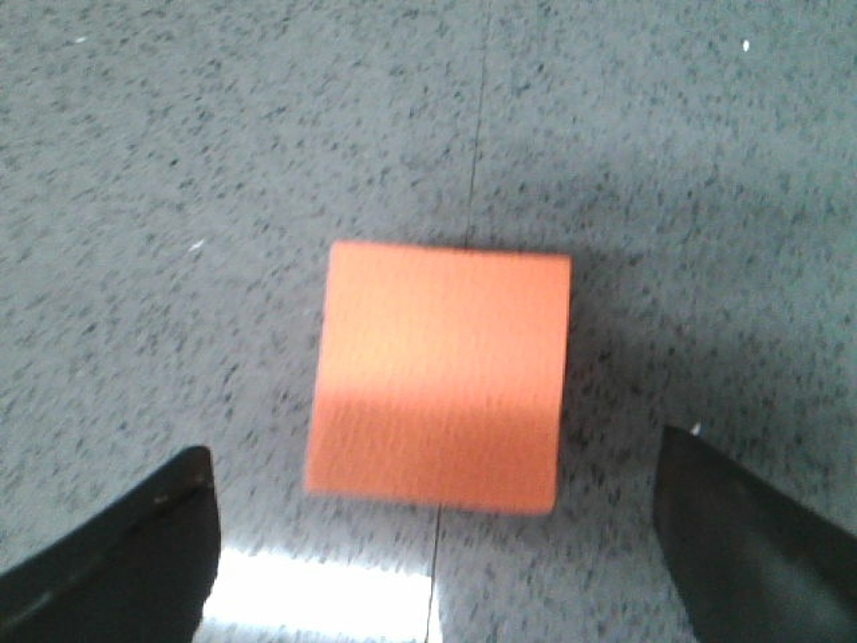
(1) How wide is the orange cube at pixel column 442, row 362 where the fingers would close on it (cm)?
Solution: 6.0 cm
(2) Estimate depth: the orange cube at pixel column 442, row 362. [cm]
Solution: 16.2 cm
